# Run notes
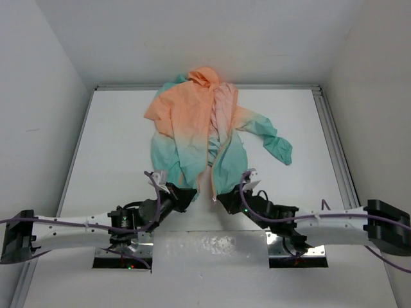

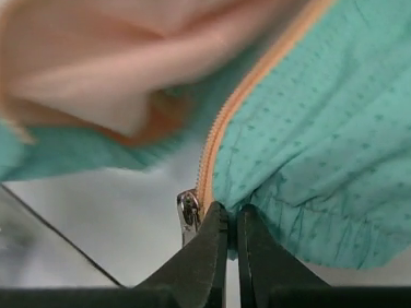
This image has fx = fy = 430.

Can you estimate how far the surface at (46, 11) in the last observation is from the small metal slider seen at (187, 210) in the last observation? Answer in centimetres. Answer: Approx. 9.6 centimetres
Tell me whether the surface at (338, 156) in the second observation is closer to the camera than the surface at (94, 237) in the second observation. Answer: Yes
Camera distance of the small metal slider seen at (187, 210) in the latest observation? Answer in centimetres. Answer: Approx. 14.3 centimetres
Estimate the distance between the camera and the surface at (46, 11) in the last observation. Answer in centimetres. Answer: Approx. 17.0 centimetres
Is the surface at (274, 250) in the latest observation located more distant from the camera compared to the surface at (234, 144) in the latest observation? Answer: No
